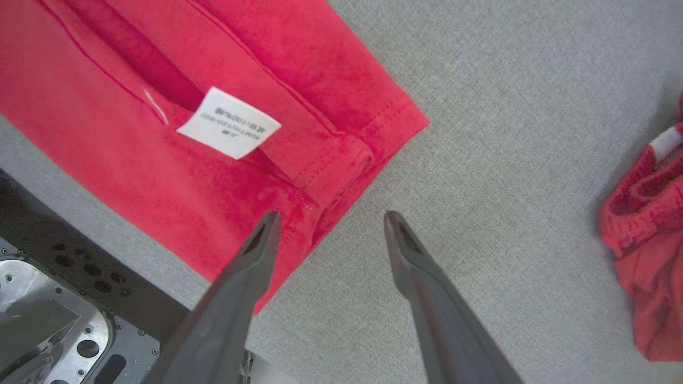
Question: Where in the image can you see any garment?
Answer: <214, 79>

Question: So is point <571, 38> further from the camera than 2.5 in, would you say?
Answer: yep

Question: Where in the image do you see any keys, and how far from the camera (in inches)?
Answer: I can't tell, because I don't see any keys.

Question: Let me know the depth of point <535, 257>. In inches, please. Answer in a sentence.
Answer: The estimated depth of point <535, 257> from the camera is 6.1 in.

